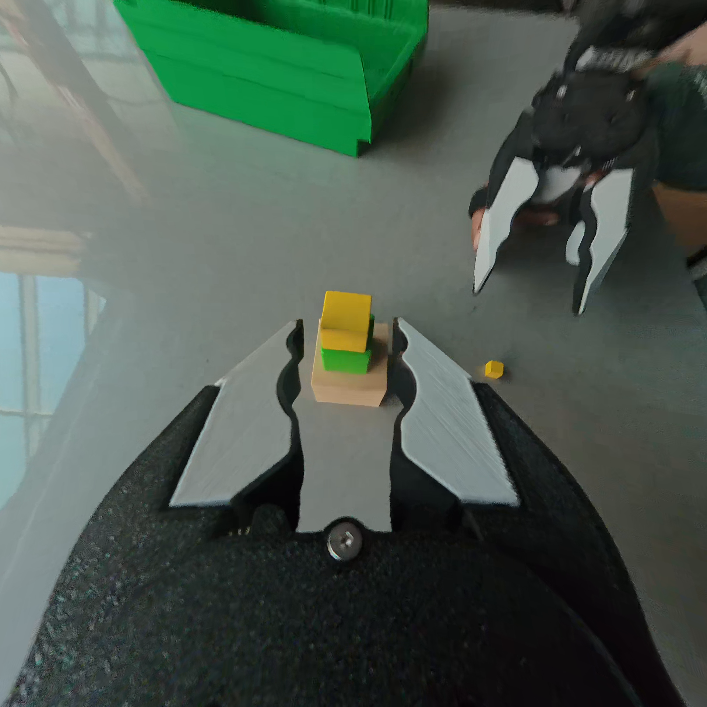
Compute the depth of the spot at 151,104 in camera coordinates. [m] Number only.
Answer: 0.386
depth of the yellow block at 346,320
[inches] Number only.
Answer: 6.0
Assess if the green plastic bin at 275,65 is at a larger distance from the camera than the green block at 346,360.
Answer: Yep.
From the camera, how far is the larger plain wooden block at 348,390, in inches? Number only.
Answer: 8.1
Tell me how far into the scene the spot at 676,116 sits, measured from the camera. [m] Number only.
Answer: 0.258
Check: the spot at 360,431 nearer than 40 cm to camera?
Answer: Yep.
